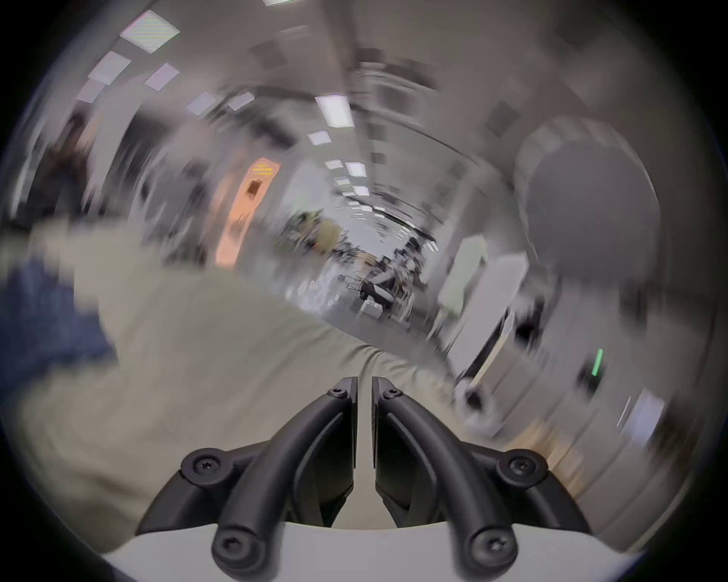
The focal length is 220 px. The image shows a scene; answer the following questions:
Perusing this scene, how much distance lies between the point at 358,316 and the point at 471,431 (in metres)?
2.633

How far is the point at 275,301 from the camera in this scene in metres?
0.848

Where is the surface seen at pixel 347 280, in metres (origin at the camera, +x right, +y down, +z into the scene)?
(-0.402, -0.280, 5.259)

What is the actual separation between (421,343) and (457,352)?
2.273ft

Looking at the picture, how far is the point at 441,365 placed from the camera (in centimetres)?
297.4

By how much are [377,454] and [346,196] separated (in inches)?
308.94

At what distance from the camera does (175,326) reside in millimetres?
374

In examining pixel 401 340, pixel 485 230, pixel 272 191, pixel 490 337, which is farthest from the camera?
pixel 272 191

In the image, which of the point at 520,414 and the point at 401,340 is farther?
the point at 401,340

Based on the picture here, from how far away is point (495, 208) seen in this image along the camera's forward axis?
5.527 m

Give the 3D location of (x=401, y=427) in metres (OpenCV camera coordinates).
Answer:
(0.013, 0.048, 0.067)

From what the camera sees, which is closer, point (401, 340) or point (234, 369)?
point (234, 369)

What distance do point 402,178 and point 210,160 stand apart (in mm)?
6530

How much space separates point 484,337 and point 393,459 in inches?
113.91

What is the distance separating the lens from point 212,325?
0.475 m

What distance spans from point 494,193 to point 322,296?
6014 mm

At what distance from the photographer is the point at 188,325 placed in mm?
411

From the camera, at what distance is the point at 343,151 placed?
6.224m

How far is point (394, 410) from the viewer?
0.246 feet

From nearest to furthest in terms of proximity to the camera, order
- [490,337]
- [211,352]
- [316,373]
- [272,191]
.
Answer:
1. [211,352]
2. [316,373]
3. [490,337]
4. [272,191]

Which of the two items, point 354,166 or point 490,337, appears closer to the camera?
point 490,337

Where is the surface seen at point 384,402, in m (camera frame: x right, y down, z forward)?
(0.008, 0.045, 0.080)

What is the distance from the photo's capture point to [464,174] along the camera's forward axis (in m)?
5.643
